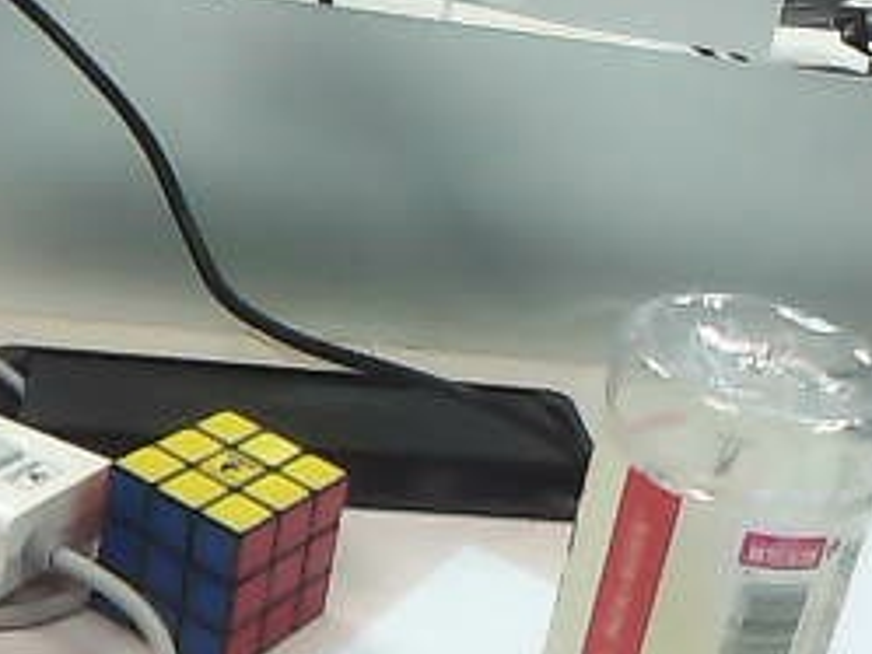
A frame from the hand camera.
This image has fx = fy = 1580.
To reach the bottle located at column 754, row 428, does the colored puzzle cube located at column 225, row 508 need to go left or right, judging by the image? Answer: right
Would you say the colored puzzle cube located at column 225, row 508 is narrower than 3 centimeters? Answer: no
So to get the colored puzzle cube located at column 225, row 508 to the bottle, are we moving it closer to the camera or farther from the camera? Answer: closer
